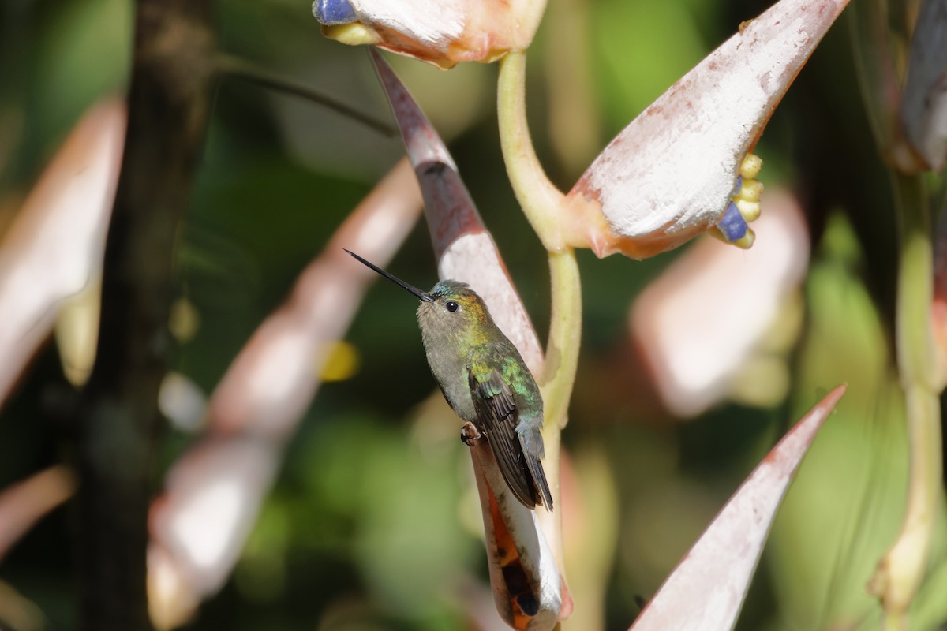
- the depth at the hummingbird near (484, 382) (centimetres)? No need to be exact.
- I'd say 51 cm.
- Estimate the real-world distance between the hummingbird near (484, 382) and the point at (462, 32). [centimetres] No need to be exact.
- I get 11 cm.
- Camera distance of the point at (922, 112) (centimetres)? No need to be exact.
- The depth is 59 cm.
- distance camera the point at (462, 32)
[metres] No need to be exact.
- 0.48 m, roughly.
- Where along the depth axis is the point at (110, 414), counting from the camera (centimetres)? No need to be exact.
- Depth: 64 cm.
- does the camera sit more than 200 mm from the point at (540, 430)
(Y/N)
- Y.
